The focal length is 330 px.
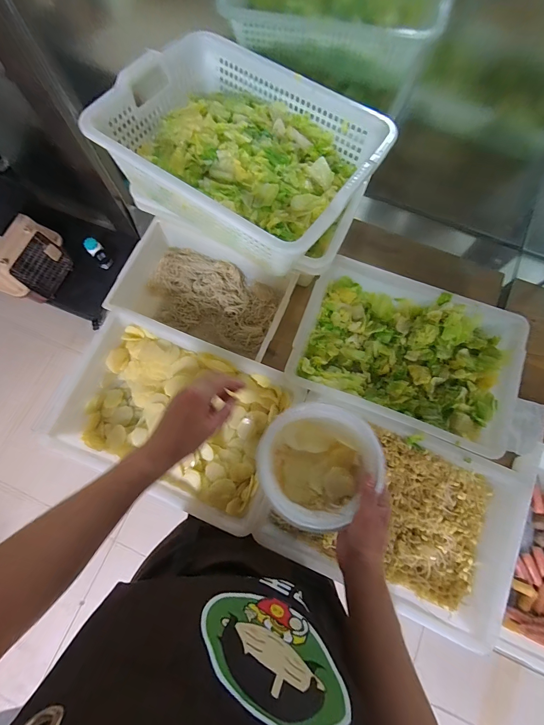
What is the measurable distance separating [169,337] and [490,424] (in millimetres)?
648

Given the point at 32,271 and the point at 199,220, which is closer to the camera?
the point at 199,220

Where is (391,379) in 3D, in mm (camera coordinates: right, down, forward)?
(243, 34, 678)

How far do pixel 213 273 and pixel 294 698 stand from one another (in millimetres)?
705

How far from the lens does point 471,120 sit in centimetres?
84.4

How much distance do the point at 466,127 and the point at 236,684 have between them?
3.802 ft

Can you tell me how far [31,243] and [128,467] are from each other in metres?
1.592

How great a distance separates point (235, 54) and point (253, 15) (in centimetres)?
11.1

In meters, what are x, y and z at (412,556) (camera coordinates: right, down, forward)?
(0.250, 0.345, 0.590)

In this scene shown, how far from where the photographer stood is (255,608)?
0.282 meters

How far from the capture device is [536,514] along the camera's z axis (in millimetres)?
648

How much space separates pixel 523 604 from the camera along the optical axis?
0.611 meters

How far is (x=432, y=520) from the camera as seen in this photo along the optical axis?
2.013 feet

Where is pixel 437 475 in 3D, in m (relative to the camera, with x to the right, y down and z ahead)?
(0.307, 0.210, 0.618)

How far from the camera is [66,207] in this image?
1663mm

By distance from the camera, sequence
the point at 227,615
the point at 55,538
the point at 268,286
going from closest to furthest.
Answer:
the point at 227,615, the point at 55,538, the point at 268,286

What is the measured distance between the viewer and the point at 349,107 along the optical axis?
566 mm

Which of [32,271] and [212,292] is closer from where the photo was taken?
[212,292]

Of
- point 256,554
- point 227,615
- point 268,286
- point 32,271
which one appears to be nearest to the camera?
point 227,615

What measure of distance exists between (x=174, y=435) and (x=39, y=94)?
143.0cm

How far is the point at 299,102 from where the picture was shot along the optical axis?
1.979ft

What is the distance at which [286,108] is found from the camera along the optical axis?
2.028 ft

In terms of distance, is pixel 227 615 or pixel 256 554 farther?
pixel 256 554
